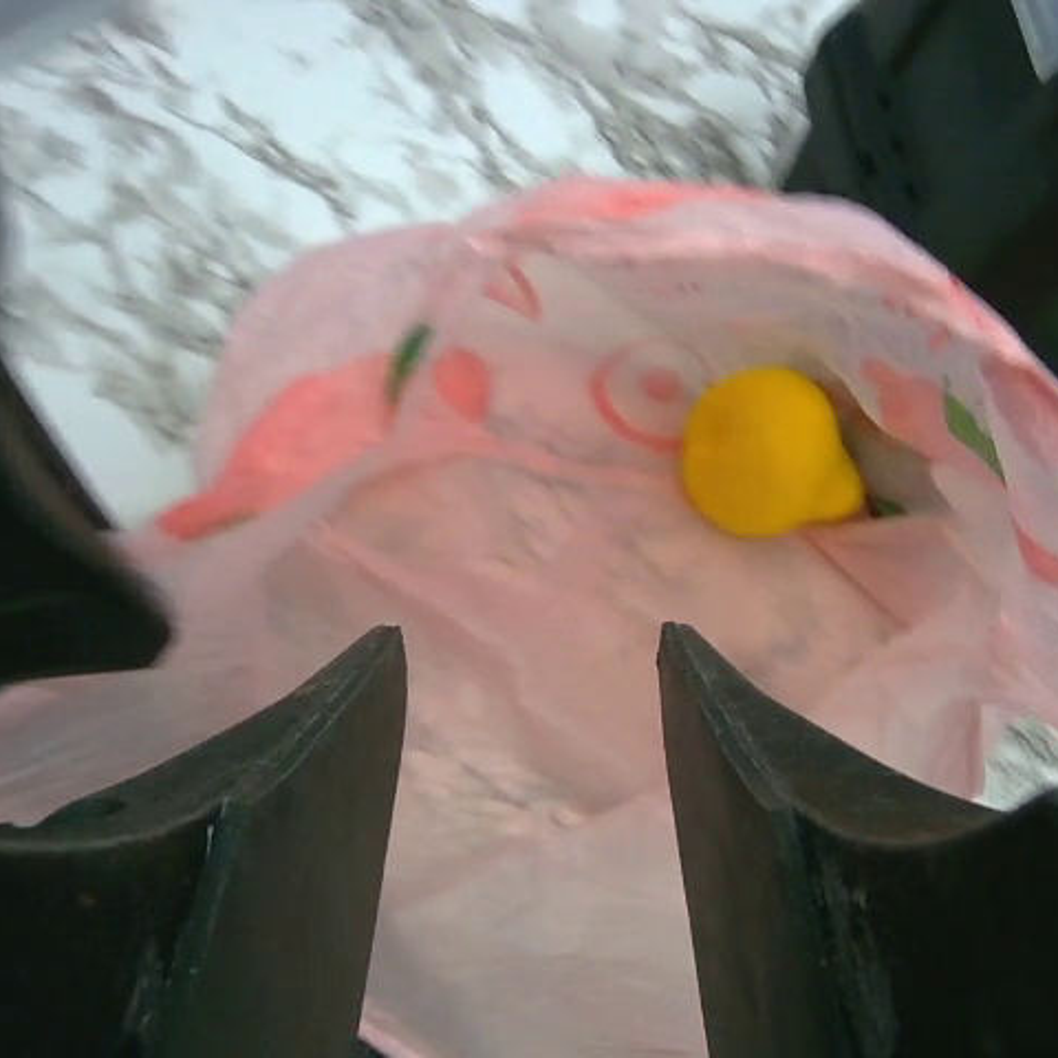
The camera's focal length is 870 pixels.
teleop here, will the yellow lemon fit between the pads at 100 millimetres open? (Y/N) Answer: Y.
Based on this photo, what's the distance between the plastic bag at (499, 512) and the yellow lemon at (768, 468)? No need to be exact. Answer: Around 123 millimetres.
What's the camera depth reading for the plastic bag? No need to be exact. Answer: Around 403 millimetres.
